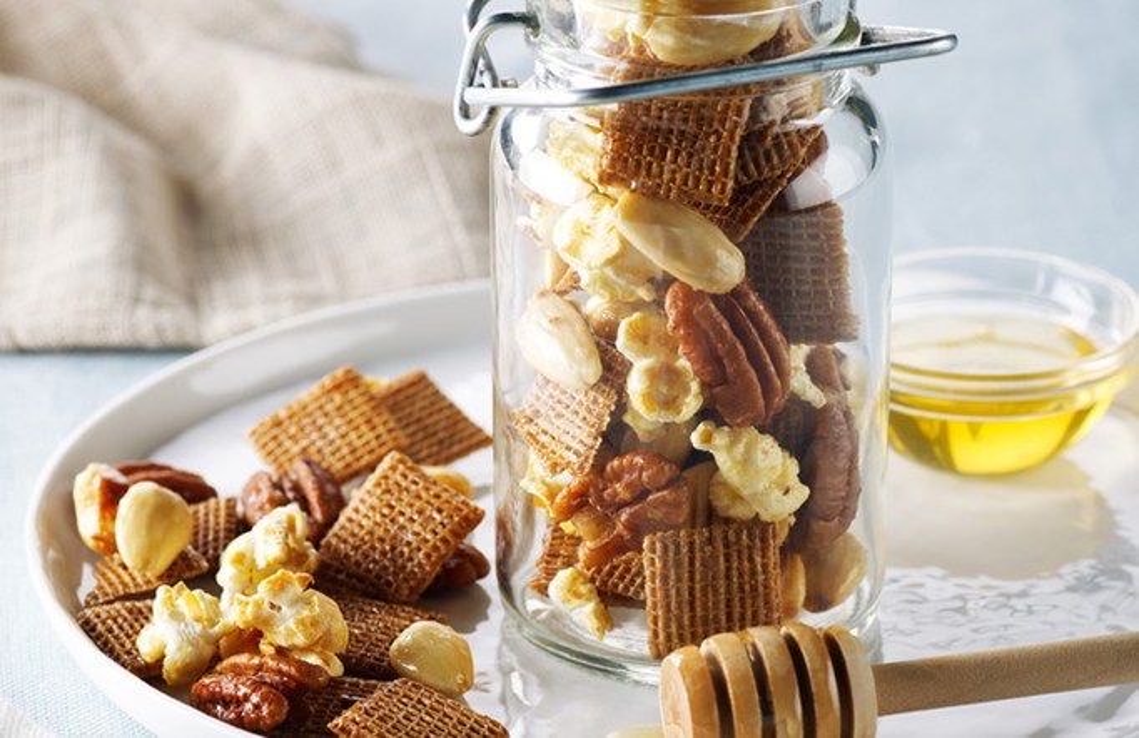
Prompt: Depth order question: does the spot at 57,356 come after the pecan half @ 829,480 going away from the camera? Yes or no?
Response: yes

Prompt: How far does the camera sit from the square cereal piece @ 399,530? I need it in millimetres.
Response: 497 mm

Prompt: Distance of the nut piece @ 734,351 from the lens? I need it in millimetres.
Response: 436 mm

Prompt: Estimate the distance that separates the pecan half @ 829,480 and the spot at 551,122. I need it in millimetres.
Response: 78 mm

Prompt: Depth to the caramel popcorn @ 750,473, please. I need it in millimetres.
Response: 442 mm

Prompt: So how far is the square cereal piece @ 399,530 from the caramel popcorn @ 750,473? I need it in millimetres.
Response: 83 mm

